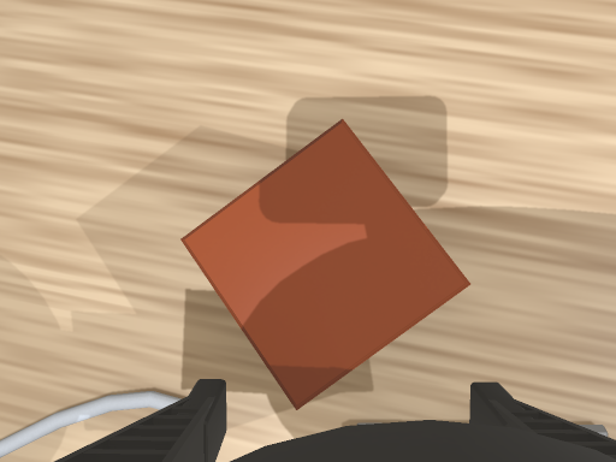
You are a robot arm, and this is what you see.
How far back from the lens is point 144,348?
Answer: 20 cm
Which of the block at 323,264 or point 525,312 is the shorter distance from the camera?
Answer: the block at 323,264
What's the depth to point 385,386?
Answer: 19 cm
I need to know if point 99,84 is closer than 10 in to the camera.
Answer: yep
